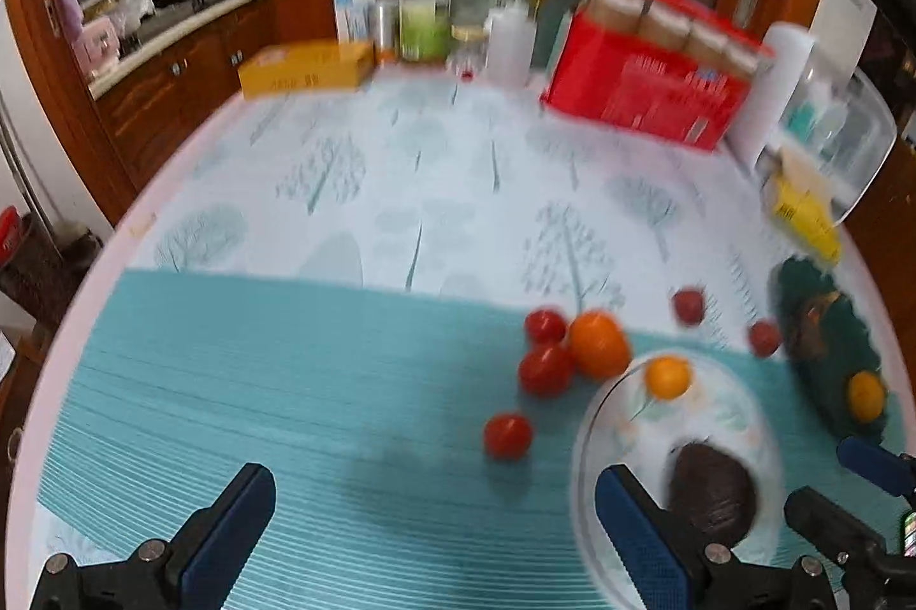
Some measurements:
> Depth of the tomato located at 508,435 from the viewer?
20.5 centimeters
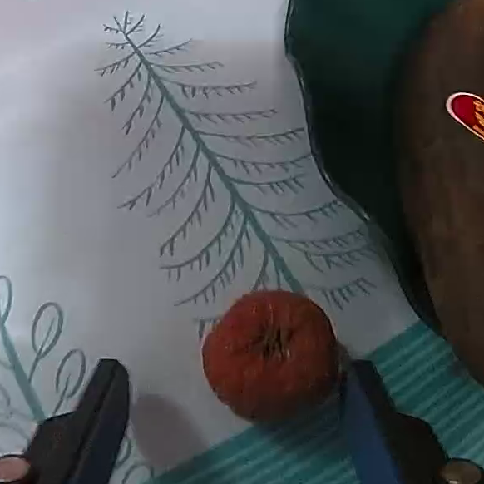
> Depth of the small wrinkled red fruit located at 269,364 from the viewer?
10.9 centimeters
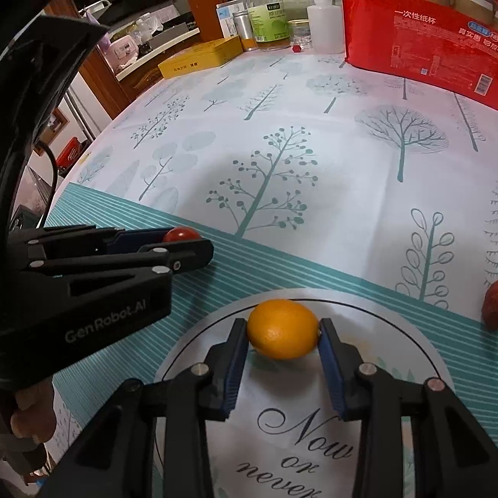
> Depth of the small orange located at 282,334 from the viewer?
10.3 centimeters
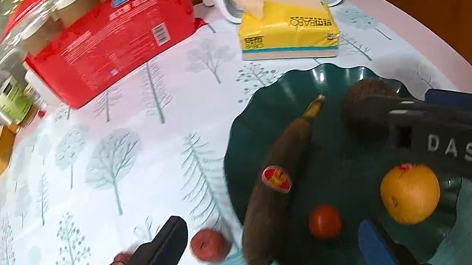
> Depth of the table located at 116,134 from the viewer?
27.7 centimeters
